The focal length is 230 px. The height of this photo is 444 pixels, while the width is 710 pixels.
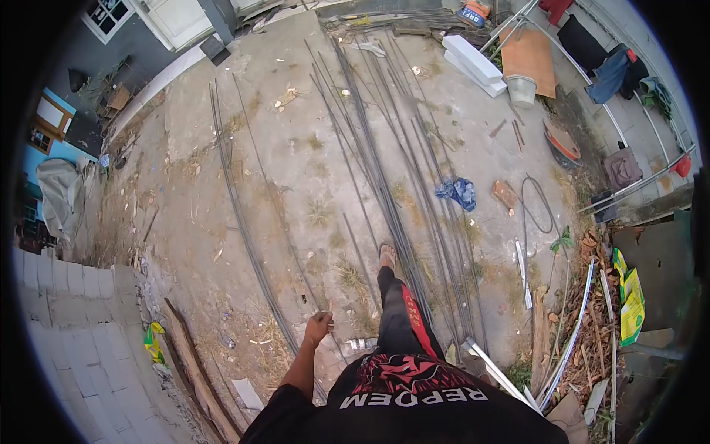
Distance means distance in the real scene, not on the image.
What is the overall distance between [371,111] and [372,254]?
972mm

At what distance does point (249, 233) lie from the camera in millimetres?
1405

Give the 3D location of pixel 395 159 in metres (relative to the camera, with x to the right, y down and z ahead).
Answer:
(0.221, -0.420, 1.393)

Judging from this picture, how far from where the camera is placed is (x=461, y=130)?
138.4cm

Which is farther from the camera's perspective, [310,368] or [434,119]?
[434,119]

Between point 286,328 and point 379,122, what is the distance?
1485 millimetres

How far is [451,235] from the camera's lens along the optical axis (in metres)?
1.32

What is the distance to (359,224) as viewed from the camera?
53.82 inches

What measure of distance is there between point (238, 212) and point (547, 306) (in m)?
2.40

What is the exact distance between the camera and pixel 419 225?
1359 mm

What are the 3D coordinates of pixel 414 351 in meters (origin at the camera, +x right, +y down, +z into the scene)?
(0.145, 0.338, 0.533)

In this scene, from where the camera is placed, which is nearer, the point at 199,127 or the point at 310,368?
the point at 310,368

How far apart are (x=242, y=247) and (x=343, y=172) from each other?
0.85m

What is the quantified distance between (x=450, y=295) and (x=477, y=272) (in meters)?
0.22

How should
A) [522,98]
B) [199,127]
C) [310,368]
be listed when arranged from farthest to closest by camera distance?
1. [199,127]
2. [522,98]
3. [310,368]

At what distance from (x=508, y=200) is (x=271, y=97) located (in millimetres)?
1889

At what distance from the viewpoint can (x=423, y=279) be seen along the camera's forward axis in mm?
1289

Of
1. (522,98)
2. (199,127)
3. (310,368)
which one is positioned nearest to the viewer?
(310,368)

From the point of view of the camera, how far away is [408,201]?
136.5 cm

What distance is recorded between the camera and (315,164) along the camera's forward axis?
1.43 metres

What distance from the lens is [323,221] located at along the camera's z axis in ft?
4.54

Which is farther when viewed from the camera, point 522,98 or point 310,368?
point 522,98

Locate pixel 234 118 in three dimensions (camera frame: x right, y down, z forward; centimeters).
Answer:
(-103.5, -87.2, 150.9)
